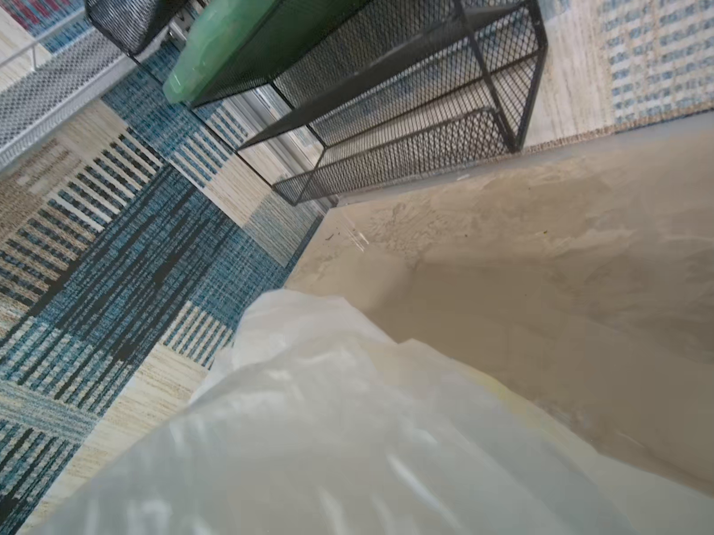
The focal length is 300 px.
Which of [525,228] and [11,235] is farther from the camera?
[11,235]

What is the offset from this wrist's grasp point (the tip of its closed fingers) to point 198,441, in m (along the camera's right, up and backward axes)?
(-0.081, -0.039, -0.065)

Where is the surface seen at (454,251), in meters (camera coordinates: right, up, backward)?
(0.104, 0.016, -0.331)

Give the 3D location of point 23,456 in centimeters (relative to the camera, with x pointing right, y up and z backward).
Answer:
(-40.9, -21.6, -34.0)

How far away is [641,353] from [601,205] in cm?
12.3

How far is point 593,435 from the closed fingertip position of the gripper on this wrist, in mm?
172

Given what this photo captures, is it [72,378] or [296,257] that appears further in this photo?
[296,257]

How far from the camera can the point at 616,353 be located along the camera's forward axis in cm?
20.0

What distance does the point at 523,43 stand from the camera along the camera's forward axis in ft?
0.938

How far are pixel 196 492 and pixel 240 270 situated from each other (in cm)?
48.5

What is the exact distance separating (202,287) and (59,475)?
28.0 cm

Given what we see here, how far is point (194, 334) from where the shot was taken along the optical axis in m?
0.470

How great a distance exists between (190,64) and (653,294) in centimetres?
39.5

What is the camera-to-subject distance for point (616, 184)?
26.6 cm

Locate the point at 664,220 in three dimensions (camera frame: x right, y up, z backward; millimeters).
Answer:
(216, 31, -228)

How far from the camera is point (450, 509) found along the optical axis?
0.295 feet

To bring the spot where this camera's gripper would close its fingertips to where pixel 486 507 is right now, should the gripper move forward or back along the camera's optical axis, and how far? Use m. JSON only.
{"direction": "back", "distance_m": 0.025}

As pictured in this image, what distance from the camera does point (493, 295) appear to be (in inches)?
10.78

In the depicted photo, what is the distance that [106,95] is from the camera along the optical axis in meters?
0.383

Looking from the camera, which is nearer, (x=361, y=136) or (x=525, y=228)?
(x=525, y=228)

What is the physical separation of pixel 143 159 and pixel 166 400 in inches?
13.42

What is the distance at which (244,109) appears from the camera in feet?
1.646

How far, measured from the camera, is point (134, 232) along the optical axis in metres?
0.412

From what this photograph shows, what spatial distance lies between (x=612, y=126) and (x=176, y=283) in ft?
1.870

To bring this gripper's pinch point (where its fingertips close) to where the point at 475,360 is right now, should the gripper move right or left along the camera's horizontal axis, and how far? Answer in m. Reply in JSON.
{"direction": "right", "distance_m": 0.100}

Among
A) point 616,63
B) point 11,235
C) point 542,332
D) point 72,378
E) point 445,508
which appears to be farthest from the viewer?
point 72,378

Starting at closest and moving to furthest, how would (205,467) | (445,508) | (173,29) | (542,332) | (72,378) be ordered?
(205,467) < (445,508) < (542,332) < (72,378) < (173,29)
